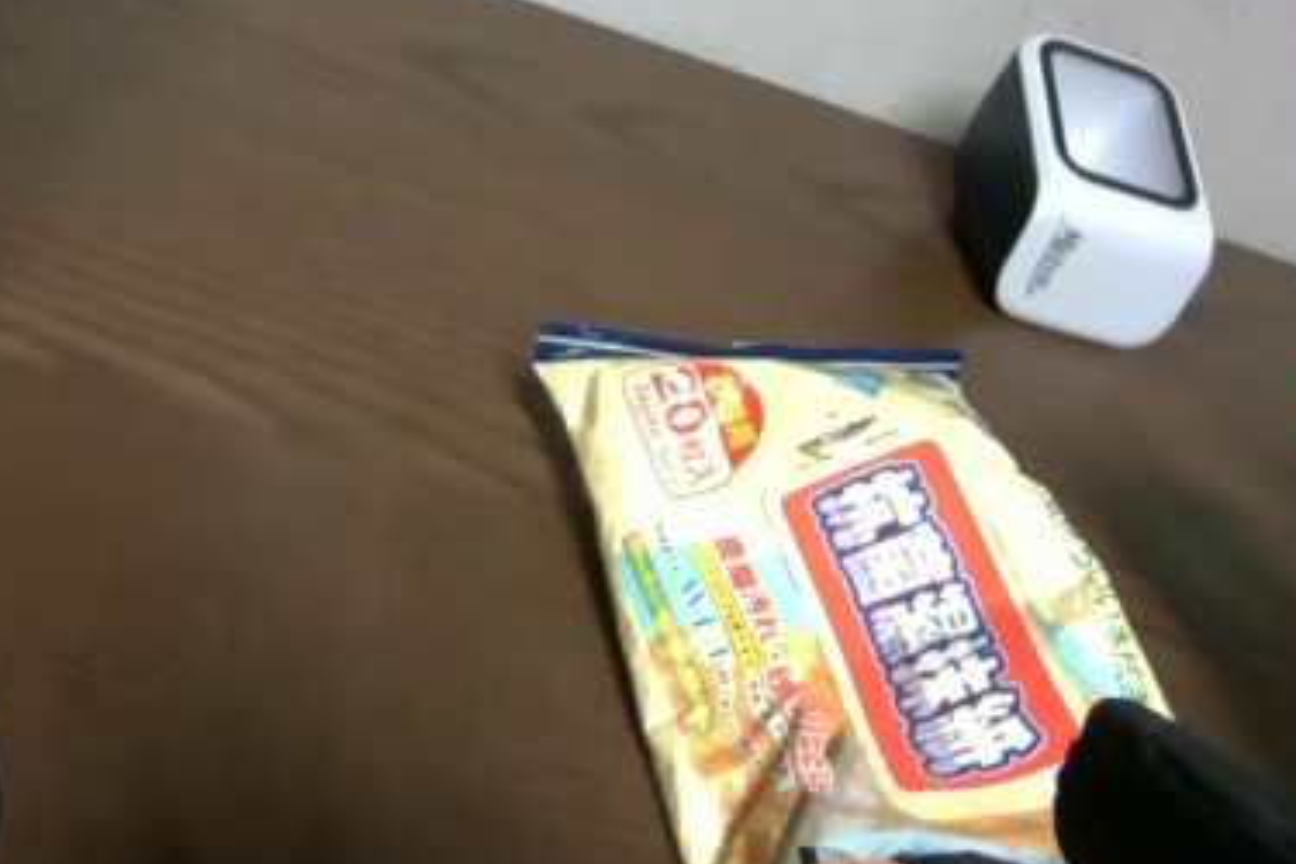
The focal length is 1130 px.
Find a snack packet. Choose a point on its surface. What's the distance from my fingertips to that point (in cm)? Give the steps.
Where the fingertips would meet: at (509, 761), depth ≈ 9.5 cm
Snack packet: at (876, 637), depth ≈ 26.6 cm
Ahead = object depth - fingertip depth = 26.6 - 9.5 = 17.1 cm
Right of the fingertips ≈ 8.6 cm
Down from the fingertips ≈ 3.1 cm
Straight-line distance = sqrt(ahead^2 + right^2 + down^2) = sqrt(17.1^2 + 8.6^2 + 3.1^2) = 19.4 cm
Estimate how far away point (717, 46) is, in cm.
60.0
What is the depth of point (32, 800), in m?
0.222
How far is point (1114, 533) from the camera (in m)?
0.401
